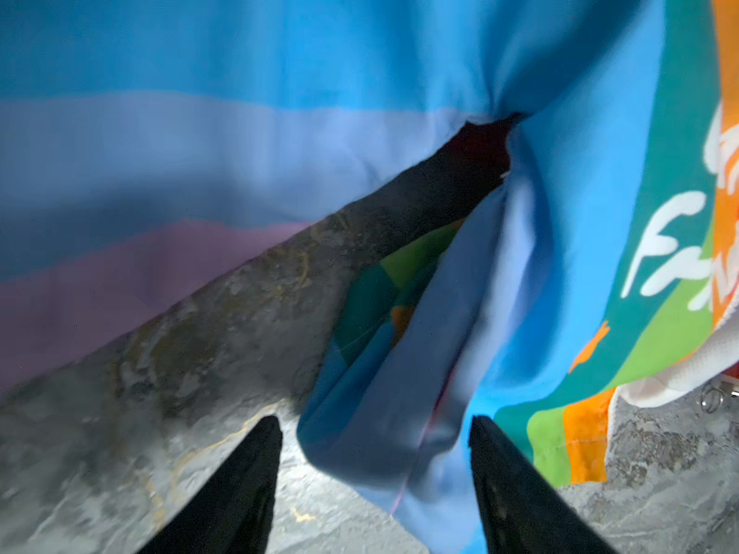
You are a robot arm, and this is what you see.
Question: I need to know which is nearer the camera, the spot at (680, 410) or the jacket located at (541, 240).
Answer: jacket located at (541, 240)

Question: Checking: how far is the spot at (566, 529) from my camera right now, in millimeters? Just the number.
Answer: 62

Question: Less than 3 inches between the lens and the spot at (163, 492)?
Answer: No

